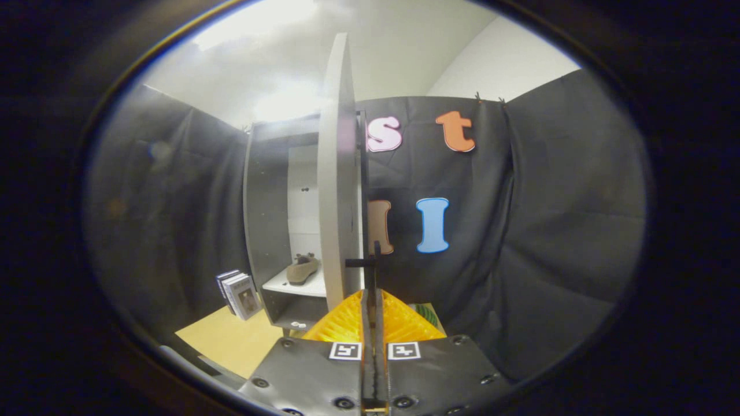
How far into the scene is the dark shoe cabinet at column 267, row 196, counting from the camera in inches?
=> 24.0 in
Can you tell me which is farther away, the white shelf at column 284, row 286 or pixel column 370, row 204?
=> Pixel column 370, row 204
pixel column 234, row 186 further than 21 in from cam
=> Yes
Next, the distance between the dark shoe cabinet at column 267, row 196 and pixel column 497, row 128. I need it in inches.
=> 45.1 in
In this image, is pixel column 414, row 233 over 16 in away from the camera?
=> Yes
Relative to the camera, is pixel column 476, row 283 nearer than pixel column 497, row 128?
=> No
